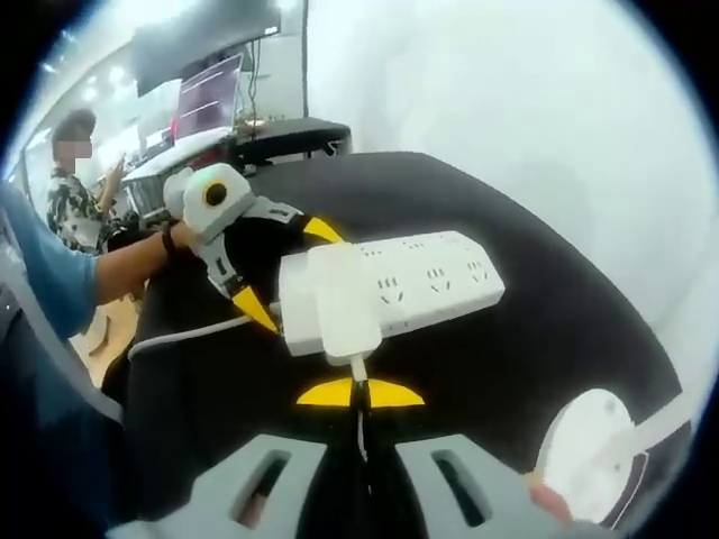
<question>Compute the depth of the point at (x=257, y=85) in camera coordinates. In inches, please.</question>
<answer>64.9 inches</answer>
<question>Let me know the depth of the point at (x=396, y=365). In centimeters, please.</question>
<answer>17.0 centimeters</answer>
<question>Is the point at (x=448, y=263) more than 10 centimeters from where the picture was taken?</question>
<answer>Yep</answer>
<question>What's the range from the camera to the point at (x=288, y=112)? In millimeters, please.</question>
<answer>1936 millimeters</answer>
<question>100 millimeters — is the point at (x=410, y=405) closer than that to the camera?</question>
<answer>Yep</answer>
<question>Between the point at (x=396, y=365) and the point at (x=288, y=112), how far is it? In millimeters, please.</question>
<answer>2553 millimeters</answer>
